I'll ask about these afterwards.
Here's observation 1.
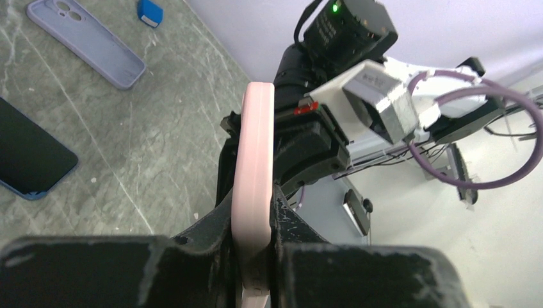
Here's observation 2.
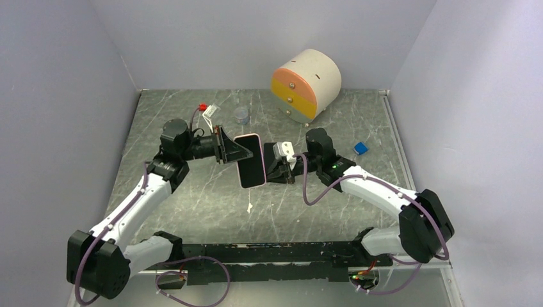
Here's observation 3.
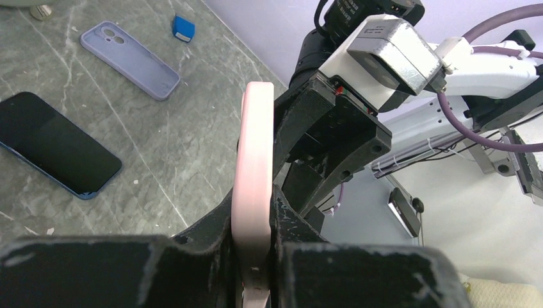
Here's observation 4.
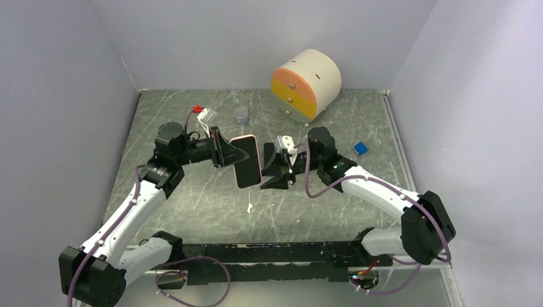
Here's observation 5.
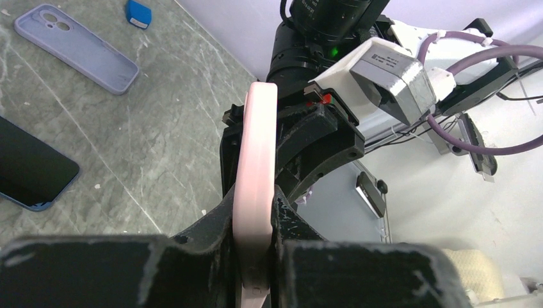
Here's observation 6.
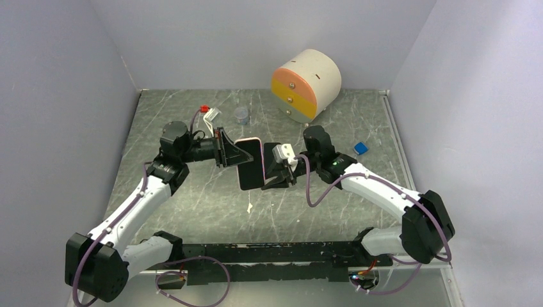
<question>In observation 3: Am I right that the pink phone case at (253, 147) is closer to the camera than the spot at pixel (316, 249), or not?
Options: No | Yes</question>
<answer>No</answer>
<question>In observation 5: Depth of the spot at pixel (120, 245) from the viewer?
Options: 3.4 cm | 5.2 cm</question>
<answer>3.4 cm</answer>
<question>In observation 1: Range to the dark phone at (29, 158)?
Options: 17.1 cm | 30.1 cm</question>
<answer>30.1 cm</answer>
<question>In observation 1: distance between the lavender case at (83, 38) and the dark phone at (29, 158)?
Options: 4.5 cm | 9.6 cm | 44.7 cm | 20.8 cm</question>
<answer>20.8 cm</answer>
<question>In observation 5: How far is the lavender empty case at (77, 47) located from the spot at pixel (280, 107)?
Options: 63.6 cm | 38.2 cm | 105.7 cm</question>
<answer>38.2 cm</answer>
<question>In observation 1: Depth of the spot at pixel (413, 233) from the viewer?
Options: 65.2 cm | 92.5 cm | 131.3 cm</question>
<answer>131.3 cm</answer>
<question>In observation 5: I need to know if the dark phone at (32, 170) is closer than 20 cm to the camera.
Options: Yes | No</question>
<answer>No</answer>
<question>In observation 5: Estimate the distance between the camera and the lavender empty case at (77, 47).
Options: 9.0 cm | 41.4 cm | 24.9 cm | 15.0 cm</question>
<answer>41.4 cm</answer>
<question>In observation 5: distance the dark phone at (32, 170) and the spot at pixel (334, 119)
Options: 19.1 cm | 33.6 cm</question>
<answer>33.6 cm</answer>
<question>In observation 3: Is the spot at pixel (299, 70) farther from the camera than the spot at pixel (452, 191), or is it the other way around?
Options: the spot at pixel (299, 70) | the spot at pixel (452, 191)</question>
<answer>the spot at pixel (452, 191)</answer>
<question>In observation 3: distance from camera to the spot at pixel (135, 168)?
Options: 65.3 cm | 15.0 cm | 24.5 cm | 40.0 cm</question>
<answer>40.0 cm</answer>
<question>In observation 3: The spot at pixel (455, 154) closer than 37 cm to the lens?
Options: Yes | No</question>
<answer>No</answer>
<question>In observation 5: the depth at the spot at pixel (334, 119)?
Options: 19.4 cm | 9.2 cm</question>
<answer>19.4 cm</answer>
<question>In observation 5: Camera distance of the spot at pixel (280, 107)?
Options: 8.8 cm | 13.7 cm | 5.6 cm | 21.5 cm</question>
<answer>21.5 cm</answer>
